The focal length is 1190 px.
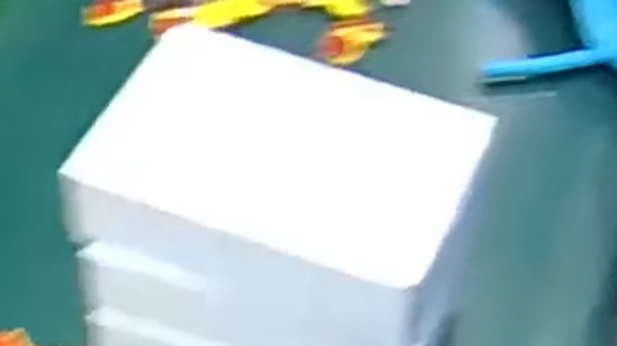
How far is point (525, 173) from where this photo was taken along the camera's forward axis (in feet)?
1.97

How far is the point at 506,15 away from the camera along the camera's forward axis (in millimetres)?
689

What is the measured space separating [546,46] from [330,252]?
302 mm

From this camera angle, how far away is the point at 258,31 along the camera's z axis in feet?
2.24

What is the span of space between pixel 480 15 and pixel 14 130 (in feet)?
0.89

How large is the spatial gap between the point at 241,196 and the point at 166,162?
3.2 cm

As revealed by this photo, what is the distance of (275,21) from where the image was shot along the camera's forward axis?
0.69 m

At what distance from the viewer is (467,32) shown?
682 mm

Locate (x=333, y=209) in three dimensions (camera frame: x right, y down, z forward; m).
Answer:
(0.009, 0.013, 0.429)

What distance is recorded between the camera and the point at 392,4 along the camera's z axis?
702 mm

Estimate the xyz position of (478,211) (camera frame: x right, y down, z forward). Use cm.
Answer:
(8.2, 1.9, 58.0)

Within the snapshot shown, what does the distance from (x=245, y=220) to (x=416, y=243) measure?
62 mm

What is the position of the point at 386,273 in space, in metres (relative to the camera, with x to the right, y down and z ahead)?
(0.027, 0.034, 0.408)

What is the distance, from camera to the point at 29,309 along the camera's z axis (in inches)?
21.48

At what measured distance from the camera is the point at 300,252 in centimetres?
42.0

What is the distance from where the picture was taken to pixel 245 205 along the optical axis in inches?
17.01
